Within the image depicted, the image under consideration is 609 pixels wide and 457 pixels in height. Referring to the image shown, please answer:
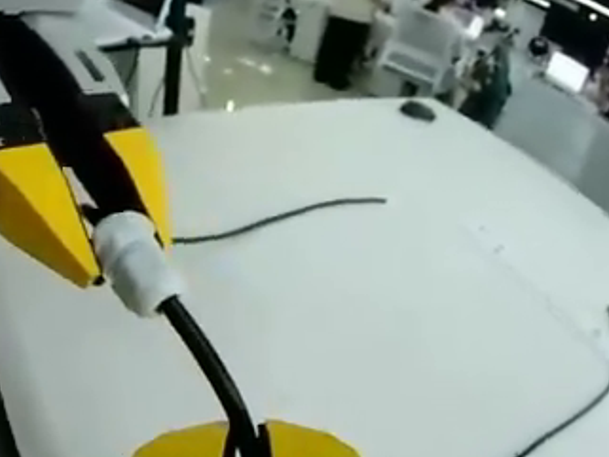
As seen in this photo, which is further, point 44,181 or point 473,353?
point 473,353

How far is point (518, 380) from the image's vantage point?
35.6 centimetres

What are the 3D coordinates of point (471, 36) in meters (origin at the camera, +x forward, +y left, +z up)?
(3.198, -1.615, 1.732)

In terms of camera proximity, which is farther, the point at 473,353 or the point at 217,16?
the point at 217,16

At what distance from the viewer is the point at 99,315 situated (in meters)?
0.303

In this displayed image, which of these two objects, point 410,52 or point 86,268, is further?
point 410,52

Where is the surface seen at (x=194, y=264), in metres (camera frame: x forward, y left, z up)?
(0.382, 0.107, -0.036)

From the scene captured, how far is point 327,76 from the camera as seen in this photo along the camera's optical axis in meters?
3.563

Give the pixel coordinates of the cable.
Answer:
[215,370]

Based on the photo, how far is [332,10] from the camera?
10.454 feet

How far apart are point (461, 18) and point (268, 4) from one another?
239.5 centimetres

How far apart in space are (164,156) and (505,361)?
504 millimetres

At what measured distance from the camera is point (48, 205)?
9.9cm

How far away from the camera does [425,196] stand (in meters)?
0.618

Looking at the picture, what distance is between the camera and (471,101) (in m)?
2.364

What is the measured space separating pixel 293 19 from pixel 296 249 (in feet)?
14.241

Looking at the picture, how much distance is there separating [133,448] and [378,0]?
128.57 inches

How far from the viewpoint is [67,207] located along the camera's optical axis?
104 mm
